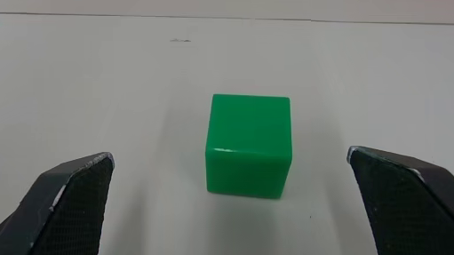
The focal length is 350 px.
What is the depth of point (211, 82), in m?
0.173
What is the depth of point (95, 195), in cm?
8.7
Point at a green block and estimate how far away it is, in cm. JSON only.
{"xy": [249, 145], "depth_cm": 11.4}
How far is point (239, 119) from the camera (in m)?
0.120
